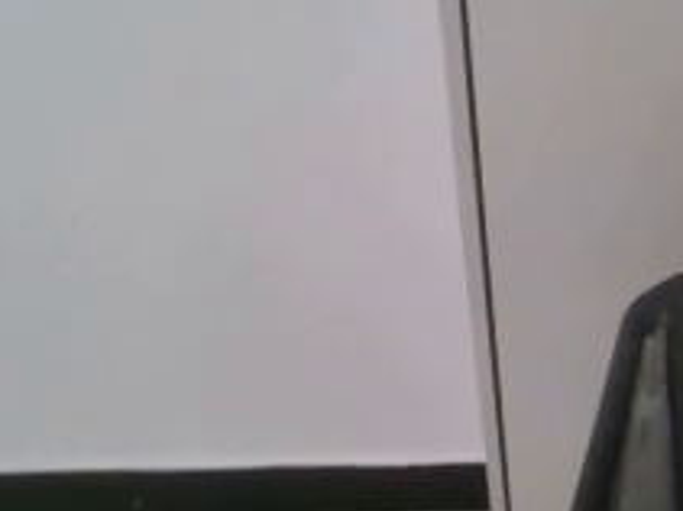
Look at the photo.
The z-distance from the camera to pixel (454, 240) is 997 millimetres.
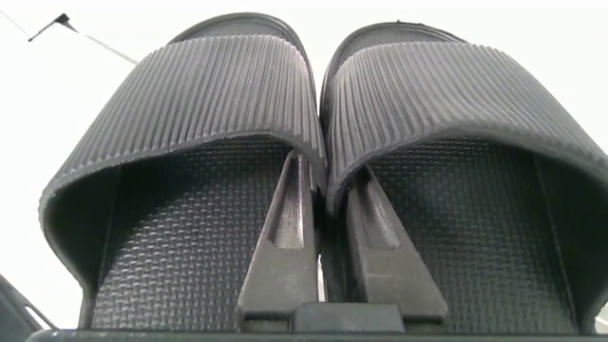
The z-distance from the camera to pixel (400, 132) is 72 millimetres.
